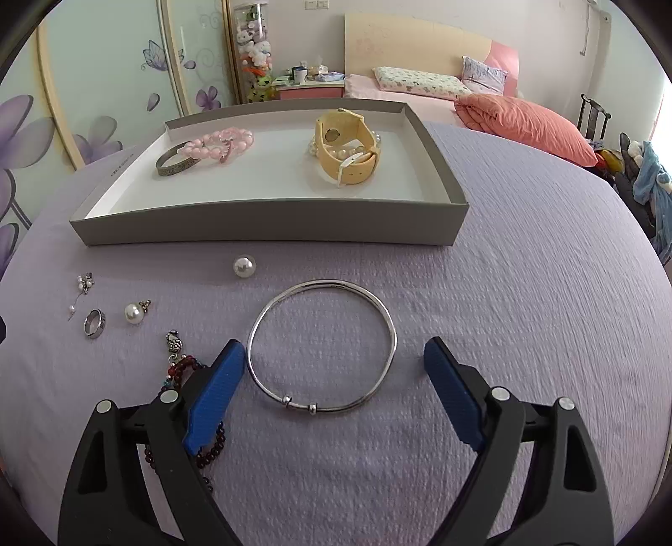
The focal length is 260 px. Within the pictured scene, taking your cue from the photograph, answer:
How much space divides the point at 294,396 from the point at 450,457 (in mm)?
77

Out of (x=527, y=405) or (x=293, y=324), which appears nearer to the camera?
(x=527, y=405)

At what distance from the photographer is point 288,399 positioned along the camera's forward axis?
0.329 feet

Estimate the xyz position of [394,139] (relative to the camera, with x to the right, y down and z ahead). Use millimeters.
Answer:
(63, -142, 246)

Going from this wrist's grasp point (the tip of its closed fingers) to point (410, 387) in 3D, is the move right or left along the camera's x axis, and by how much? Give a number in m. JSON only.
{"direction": "right", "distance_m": 0.033}

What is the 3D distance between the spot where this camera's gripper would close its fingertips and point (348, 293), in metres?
0.027

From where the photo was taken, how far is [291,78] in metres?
1.483

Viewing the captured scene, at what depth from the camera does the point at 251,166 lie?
21.6 cm

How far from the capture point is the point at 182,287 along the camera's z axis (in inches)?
5.50

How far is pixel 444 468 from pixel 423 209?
13.0 cm

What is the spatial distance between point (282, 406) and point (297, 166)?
18.6 cm

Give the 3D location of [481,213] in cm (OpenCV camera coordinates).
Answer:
(11.7, -4.7, 18.0)

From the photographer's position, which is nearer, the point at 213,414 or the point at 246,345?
the point at 213,414

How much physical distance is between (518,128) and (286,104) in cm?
103.9

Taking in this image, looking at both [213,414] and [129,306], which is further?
[129,306]

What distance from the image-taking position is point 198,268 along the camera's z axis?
0.487 ft

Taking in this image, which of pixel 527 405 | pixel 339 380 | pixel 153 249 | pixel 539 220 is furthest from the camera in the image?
pixel 539 220

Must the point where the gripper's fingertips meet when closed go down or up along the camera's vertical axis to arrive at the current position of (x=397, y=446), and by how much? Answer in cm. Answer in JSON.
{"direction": "down", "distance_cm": 3.9}

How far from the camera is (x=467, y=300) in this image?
0.439 feet

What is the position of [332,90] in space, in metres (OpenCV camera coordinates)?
(-0.022, -1.244, 1.458)

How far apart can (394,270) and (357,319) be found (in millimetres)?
38

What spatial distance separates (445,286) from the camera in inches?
5.51

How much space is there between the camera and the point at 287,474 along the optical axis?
83 mm

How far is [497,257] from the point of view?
0.153m

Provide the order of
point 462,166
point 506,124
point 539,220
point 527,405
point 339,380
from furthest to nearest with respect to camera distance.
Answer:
point 506,124 → point 462,166 → point 539,220 → point 339,380 → point 527,405

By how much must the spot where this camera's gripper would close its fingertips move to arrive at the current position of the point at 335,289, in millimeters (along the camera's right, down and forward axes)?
(-1, -27, 10)

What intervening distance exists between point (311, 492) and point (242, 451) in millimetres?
35
